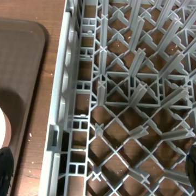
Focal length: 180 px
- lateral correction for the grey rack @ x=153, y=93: right
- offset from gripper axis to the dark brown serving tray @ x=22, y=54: 14.5 cm to the left, 0.5 cm up
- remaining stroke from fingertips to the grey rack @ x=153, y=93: 20.5 cm
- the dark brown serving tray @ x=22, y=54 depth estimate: 33.9 cm
